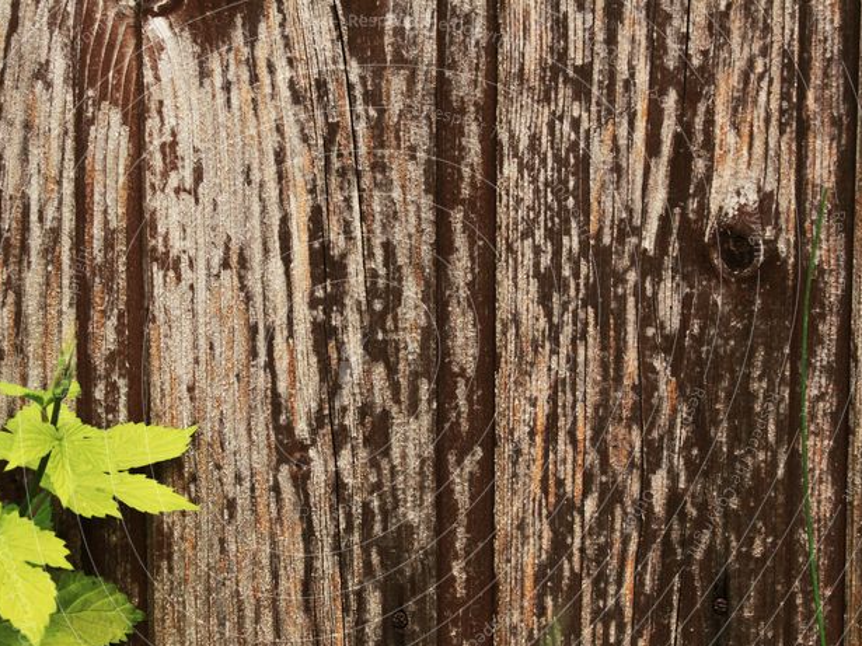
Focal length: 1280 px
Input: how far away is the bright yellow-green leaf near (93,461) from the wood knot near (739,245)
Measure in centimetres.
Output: They're about 25.1 centimetres apart.
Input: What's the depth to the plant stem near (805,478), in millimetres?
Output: Depth: 491 millimetres.
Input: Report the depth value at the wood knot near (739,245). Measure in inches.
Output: 18.9 inches, roughly.
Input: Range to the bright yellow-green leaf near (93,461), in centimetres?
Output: I'd say 45.0 centimetres.
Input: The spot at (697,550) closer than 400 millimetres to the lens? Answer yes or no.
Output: no
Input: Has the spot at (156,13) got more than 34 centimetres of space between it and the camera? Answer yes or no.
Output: yes
